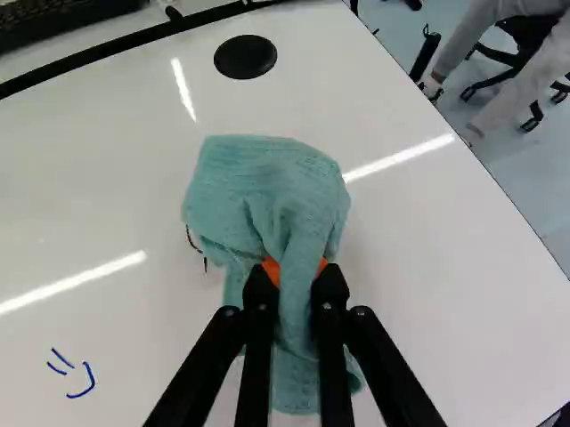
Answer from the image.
Prompt: Who's closer to the camera, the towel at 266,186 or pixel 313,77?
Response: the towel at 266,186

Prompt: Is pixel 462,128 further away from the camera than pixel 249,69?
Response: yes

Prompt: For this image, determine the depth of pixel 327,308.
Response: 12.5 cm

Prompt: What's the distance to pixel 217,161 from the camera position?
Response: 16.7 cm

Prompt: Compare pixel 318,20 with pixel 345,368: which one is closer to the camera?
Response: pixel 345,368

Prompt: What is the distance between the towel at 266,186 and pixel 327,308, measured point to point?
Response: 9.0 cm

Prompt: Measure the straight-line distance from pixel 217,161 to pixel 249,69.
Response: 20.7 cm

